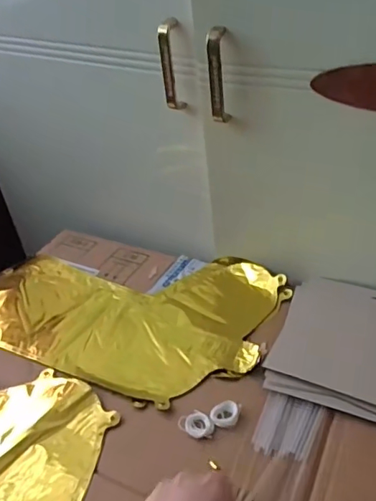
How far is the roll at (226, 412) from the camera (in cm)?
51.3
